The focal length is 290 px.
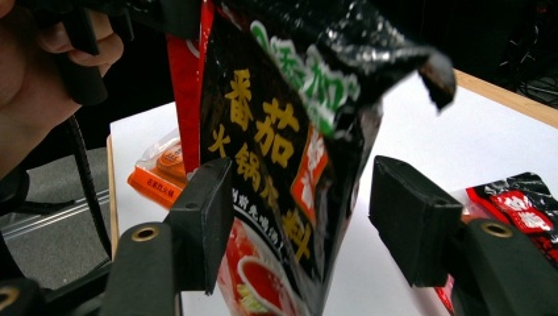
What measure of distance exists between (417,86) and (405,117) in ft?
0.295

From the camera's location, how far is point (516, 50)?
143.3 cm

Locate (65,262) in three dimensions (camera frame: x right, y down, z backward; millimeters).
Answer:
(-797, 391, -1060)

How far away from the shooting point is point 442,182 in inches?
11.98

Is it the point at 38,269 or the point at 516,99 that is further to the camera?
the point at 38,269

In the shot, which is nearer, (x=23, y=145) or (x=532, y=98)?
(x=23, y=145)

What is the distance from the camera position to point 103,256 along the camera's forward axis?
1068 mm

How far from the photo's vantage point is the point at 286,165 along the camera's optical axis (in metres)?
0.101

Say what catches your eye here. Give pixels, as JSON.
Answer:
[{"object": "bag", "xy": [277, 132]}]

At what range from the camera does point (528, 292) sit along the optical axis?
0.048 metres

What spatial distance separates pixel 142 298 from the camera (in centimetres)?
4.8

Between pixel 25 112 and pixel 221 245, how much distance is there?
210mm

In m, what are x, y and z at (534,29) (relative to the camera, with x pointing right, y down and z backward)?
(1.268, -0.635, -1.409)

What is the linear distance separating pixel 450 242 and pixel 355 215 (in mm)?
224

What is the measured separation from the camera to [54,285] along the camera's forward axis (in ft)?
3.288

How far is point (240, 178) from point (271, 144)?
0.030 m

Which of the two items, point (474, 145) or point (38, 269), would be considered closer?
point (474, 145)

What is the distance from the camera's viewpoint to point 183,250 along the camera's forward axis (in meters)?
0.066
